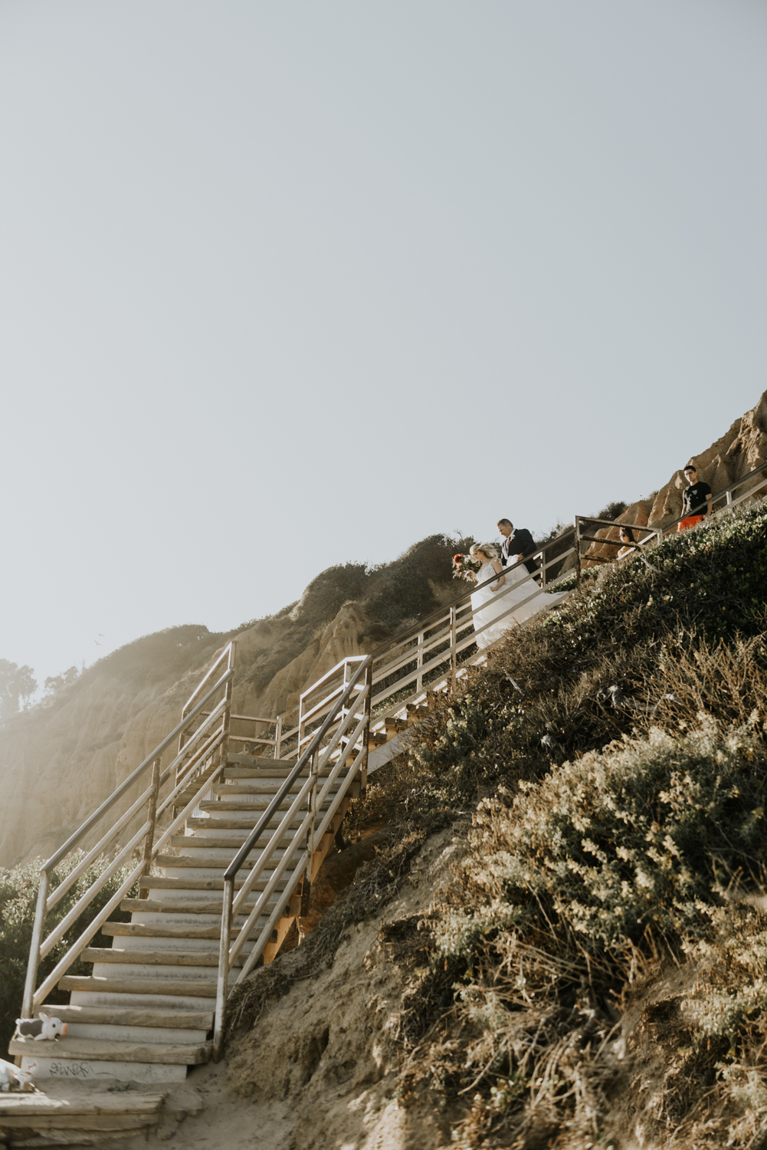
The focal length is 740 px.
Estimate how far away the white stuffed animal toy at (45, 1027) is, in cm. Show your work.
Edge pixels: (15, 1025), (67, 1026)
True size ≈ 35.9 cm
Size in the image = √((67 − 15)² + (1026 − 1025)²) = 52 px
Distance from the camera = focal length × true size / size in the image = 740 × 35.9 / 52 = 510.9 cm
